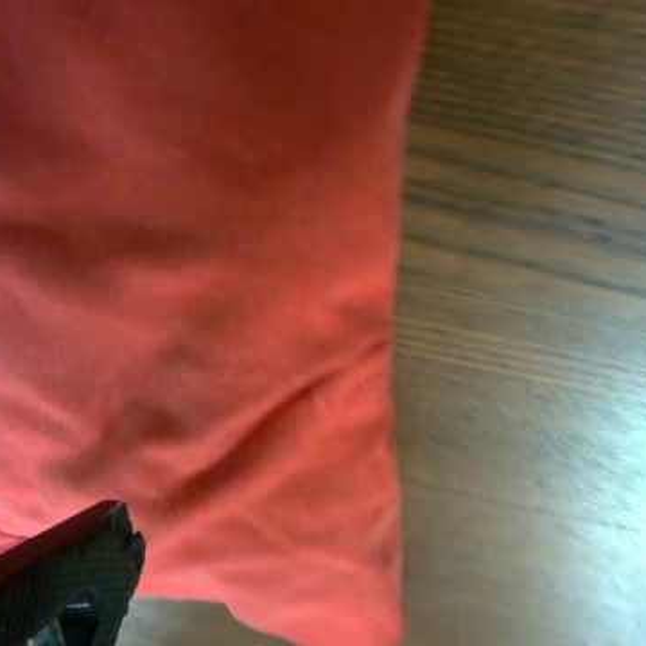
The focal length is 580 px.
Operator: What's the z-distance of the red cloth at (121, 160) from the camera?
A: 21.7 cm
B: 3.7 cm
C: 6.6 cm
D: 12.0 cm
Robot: D
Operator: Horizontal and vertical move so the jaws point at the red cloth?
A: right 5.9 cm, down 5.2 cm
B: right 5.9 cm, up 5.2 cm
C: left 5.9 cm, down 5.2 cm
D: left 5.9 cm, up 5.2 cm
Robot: D
